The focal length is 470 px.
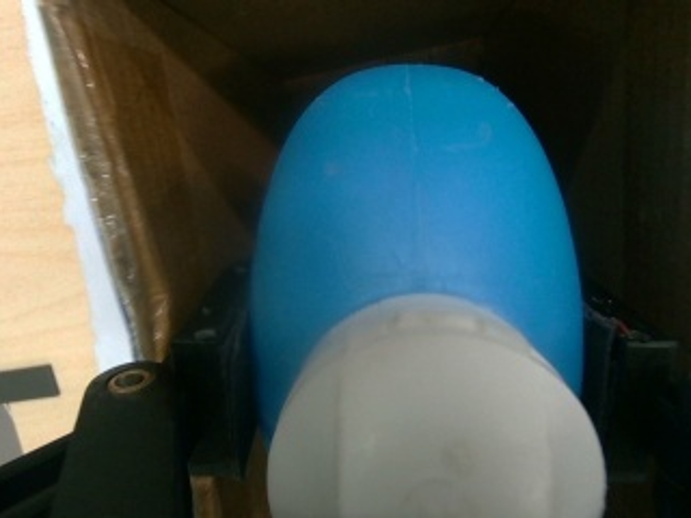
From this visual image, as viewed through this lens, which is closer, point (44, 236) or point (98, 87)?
point (98, 87)

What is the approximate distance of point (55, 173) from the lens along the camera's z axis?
26.6cm

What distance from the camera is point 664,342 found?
6.7 centimetres

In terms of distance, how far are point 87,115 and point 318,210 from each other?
0.126ft

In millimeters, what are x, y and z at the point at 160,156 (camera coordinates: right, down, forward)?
(-29, -16, 75)

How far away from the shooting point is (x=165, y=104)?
0.08 meters

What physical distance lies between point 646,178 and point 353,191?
4.6 centimetres

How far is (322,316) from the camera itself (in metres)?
0.07

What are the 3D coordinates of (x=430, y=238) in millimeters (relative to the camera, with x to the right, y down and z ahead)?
(12, -3, 64)

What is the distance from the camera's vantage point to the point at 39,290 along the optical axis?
28.1 centimetres

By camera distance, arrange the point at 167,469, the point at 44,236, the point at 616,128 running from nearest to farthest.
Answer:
the point at 167,469 → the point at 616,128 → the point at 44,236

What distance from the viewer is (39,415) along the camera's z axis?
298 millimetres

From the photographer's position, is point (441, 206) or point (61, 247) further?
point (61, 247)

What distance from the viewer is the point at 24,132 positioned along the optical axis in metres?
0.26

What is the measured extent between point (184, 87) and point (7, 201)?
25.0cm

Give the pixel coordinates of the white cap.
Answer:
[435, 421]

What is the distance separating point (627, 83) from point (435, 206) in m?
0.04

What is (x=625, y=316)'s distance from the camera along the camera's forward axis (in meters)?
0.07

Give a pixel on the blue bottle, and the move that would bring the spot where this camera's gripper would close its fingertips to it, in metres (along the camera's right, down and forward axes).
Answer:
(413,236), offset (-0.002, -0.011, -0.050)
